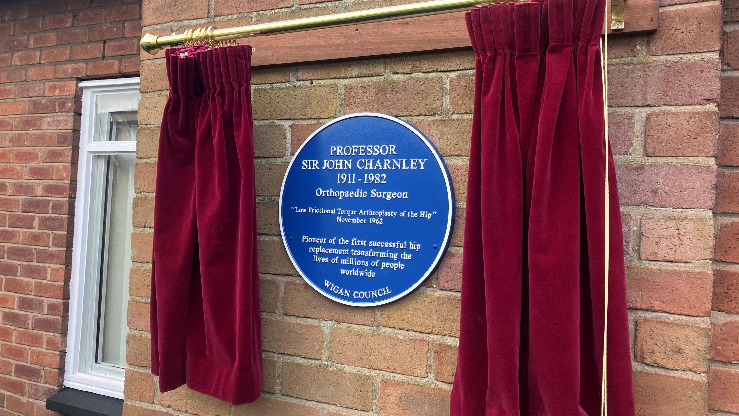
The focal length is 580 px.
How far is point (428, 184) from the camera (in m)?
1.051
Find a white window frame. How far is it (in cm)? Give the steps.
Position in the image: (80, 243)
Edges: (84, 390), (97, 81)
Size in pixels = √((97 − 84)² + (390 − 81)²) = 309 px
Real size ≈ 97.3 cm
Depth = focal length × real size / size in pixels = 580 × 97.3 / 309 = 182.6 cm
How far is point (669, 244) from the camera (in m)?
0.930
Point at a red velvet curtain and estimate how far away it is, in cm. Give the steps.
Position in the image: (207, 229)
Edges: (204, 48), (210, 394)
Size in pixels = √((210 − 204)² + (394 − 48)²) = 346 px
Real size ≈ 65.8 cm
Depth = focal length × real size / size in pixels = 580 × 65.8 / 346 = 110.3 cm
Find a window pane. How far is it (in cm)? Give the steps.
Position in the image: (111, 251)
Edges: (110, 363), (111, 155)
Size in pixels = √((111 − 110)² + (363 − 155)²) = 208 px
Real size ≈ 66.7 cm
Depth = focal length × real size / size in pixels = 580 × 66.7 / 208 = 186.0 cm
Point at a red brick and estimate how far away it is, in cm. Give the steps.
Position in the image: (664, 82)
Edges: (608, 85), (717, 80)
Size in pixels = √((717 − 608)² + (85 − 80)²) = 109 px
Real size ≈ 17.6 cm
Depth = focal length × real size / size in pixels = 580 × 17.6 / 109 = 93.7 cm
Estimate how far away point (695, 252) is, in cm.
91.7
